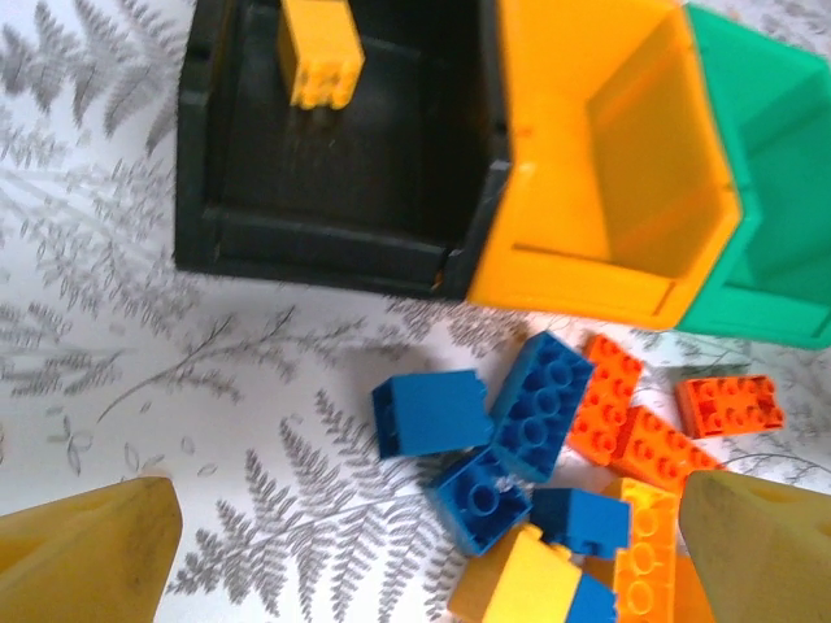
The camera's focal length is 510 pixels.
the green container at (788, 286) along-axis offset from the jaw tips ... 23 cm
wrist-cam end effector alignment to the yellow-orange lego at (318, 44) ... 5 cm to the left and 8 cm up
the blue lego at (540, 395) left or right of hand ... Right
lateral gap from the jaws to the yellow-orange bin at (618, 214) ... 12 cm to the right
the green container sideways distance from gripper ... 23 cm to the right
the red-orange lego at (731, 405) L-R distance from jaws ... 17 cm to the right
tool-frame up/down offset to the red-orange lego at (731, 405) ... 10 cm down
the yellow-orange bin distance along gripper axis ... 23 cm
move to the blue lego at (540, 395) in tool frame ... 5 cm to the right, 7 cm down and 13 cm forward
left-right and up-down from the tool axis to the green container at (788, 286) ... 23 cm to the right and 5 cm down
